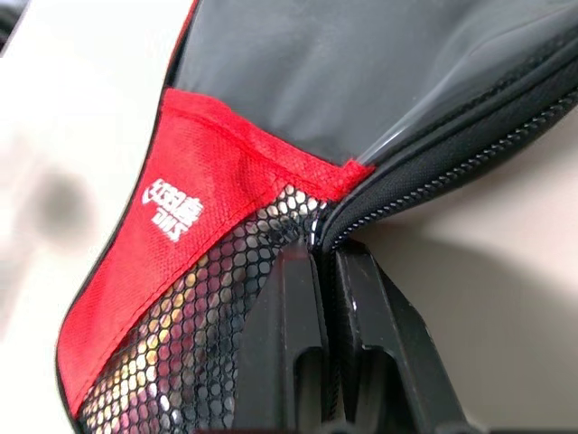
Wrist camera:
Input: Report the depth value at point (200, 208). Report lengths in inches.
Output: 4.3 inches
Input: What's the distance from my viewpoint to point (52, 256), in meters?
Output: 0.236 meters
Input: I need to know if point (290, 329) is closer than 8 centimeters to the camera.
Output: yep
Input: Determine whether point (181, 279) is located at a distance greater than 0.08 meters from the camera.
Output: yep
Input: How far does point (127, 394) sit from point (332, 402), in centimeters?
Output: 6.9 centimeters
